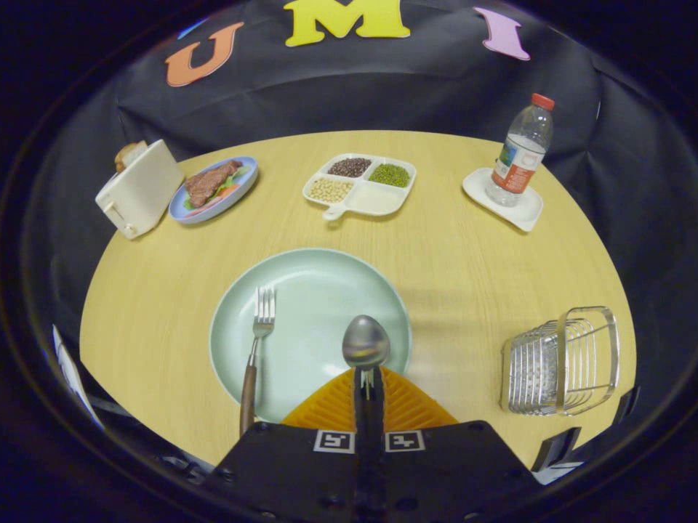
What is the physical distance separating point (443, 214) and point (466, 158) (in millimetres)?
251

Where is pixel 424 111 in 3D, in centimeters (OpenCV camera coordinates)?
(21.4, -53.4, 54.5)

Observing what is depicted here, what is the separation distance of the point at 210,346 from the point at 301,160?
446 millimetres

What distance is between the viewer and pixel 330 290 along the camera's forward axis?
0.826ft

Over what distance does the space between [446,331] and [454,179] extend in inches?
12.57

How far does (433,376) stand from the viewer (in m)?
0.184

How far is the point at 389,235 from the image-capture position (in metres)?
0.301

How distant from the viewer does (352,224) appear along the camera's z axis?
32.0cm

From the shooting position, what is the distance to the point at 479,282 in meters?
0.242

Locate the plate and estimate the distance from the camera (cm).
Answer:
(310,280), 26.1 cm

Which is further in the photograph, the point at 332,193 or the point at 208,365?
the point at 332,193

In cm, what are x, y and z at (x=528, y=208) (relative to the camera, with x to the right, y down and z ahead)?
(30.1, -10.7, 30.2)

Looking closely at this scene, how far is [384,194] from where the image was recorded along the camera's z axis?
0.339 meters

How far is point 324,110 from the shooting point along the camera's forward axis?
566 millimetres

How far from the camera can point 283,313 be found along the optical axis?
0.240 meters

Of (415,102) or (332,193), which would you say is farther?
(415,102)

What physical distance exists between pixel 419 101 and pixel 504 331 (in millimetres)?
719

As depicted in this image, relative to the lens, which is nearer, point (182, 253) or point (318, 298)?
point (318, 298)
